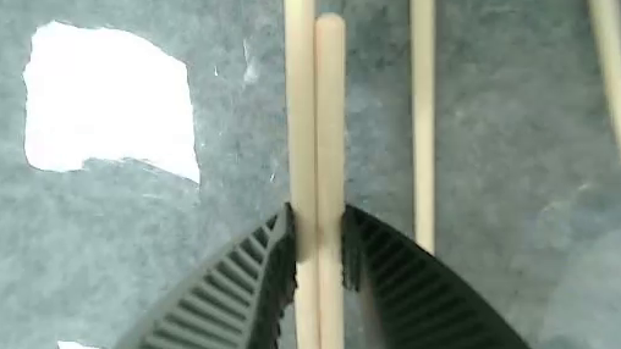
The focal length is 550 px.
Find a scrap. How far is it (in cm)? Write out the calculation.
Location: (104, 104)
Opposite edges: (26, 94), (192, 107)
Size in pixels = sqrt((192 - 26)^2 + (107 - 94)^2) = 167 px
True size: about 4.6 cm
Distance from the camera = focal length * true size / size in pixels = 550 * 4.6 / 167 = 15.1 cm
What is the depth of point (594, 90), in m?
0.16
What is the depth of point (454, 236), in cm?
18.3
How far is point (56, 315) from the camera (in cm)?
19.2
